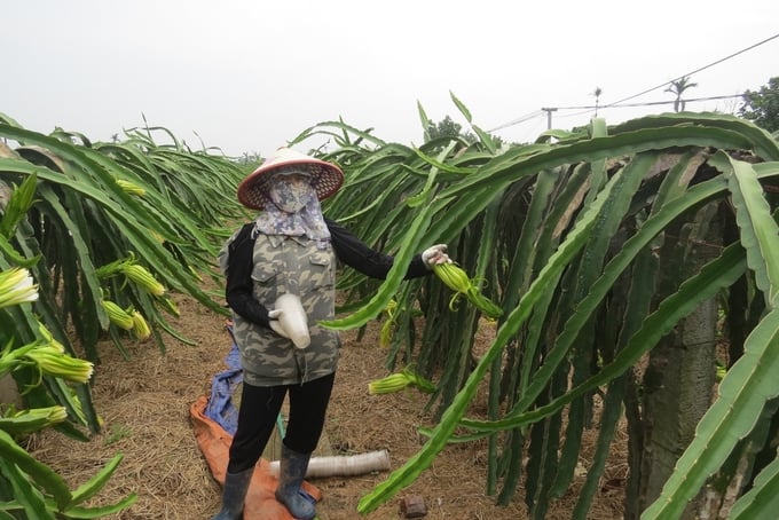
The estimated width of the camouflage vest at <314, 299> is 0.39 m.
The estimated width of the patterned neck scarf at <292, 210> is 0.31 m.
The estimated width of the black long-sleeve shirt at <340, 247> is 0.47 m.
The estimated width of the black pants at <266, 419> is 0.32 m.
